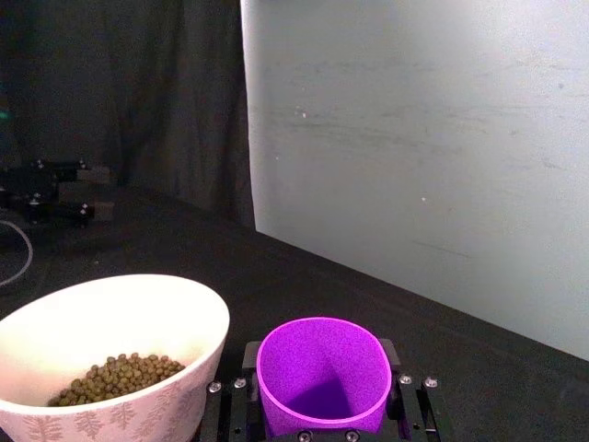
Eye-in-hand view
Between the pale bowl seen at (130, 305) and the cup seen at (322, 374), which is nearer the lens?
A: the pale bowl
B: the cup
B
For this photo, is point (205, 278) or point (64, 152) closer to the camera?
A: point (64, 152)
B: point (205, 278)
B
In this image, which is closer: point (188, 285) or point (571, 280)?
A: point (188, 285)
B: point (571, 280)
A
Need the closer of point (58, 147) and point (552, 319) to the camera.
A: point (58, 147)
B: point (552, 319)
B
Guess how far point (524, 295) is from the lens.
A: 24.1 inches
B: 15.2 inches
A
